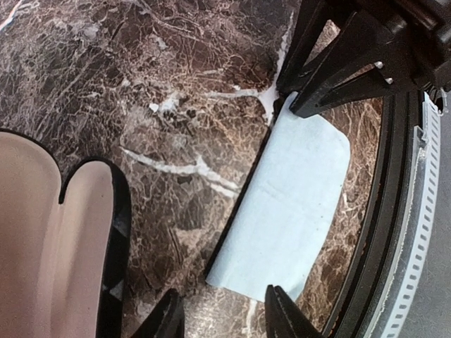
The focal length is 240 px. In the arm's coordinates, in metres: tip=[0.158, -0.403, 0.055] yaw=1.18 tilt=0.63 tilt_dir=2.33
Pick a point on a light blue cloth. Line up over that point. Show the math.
Light blue cloth: at (276, 237)
Going straight down, the gripper lands at: (204, 273)
Gap right in the picture ~ 0.045 m
Gap up in the picture ~ 0.020 m
Picture right, in the arm's axes = (cos(yaw), sin(yaw)) = (cos(1.18), sin(1.18)) = (0.381, 0.925)
Picture up, in the arm's axes = (-sin(yaw), cos(yaw)) = (-0.925, 0.381)
Move = gap right * picture right + gap up * picture up = 0.045 * (0.381, 0.925) + 0.020 * (-0.925, 0.381) = (-0.001, 0.049) m
Goal = tip + move = (0.158, -0.403) + (-0.001, 0.049) = (0.157, -0.354) m
Length of the move = sqrt((-0.001)**2 + 0.049**2) = 0.049 m
Lined up to begin with (within 0.02 m)? 0.049 >= 0.02, so no
